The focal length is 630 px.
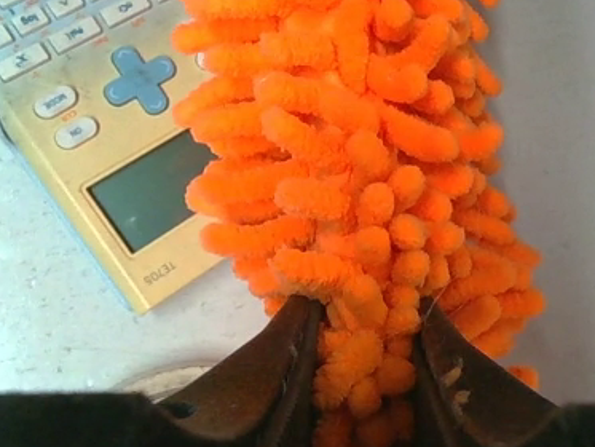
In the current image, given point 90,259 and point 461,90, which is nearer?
point 461,90

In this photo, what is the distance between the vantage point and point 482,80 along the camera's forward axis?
15.3 centimetres

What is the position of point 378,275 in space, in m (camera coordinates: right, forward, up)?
(0.016, 0.122, -0.010)

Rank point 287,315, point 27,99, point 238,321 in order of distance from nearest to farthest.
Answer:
1. point 287,315
2. point 27,99
3. point 238,321

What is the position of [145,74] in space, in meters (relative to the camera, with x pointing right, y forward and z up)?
(-0.044, 0.193, 0.044)

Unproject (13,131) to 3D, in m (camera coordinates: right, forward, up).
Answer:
(-0.079, 0.187, 0.026)

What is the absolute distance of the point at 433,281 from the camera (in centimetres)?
12.8

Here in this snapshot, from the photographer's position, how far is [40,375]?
0.651 ft

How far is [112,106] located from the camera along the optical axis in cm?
19.1

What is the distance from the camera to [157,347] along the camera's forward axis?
8.09 inches

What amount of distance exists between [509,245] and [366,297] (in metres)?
0.054

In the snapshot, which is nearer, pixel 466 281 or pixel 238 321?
pixel 466 281

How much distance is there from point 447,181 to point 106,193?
104 mm

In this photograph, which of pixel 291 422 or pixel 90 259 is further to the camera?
pixel 90 259

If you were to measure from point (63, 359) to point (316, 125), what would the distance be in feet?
0.396

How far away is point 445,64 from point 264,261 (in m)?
0.061

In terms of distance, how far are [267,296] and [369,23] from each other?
6.0 centimetres

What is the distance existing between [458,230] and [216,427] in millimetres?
80

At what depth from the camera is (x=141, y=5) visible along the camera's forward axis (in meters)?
0.193

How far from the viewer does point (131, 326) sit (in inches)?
8.05

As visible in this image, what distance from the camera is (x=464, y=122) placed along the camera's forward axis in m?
0.141

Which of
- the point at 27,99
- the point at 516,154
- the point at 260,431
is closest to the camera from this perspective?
the point at 260,431

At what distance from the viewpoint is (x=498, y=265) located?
0.473 feet
